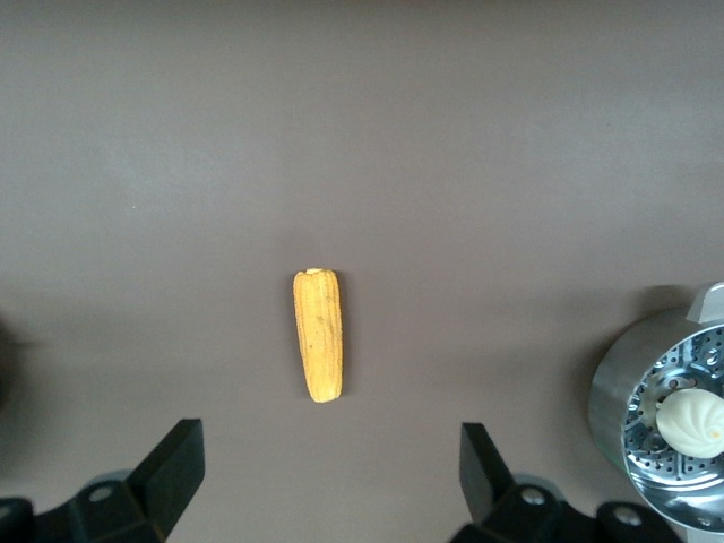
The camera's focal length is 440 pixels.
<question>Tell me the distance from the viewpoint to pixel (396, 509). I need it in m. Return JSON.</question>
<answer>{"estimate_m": 0.561}</answer>
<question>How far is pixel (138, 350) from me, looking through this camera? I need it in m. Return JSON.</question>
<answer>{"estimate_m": 0.539}</answer>
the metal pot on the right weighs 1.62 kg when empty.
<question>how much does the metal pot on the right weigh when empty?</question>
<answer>1.62 kg</answer>
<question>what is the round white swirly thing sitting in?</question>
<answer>the shiny metal steamer pot</answer>
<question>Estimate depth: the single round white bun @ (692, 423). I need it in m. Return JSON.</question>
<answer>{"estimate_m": 0.494}</answer>
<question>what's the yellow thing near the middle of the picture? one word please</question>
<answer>corn</answer>
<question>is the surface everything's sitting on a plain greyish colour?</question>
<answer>yes, plain greyish</answer>
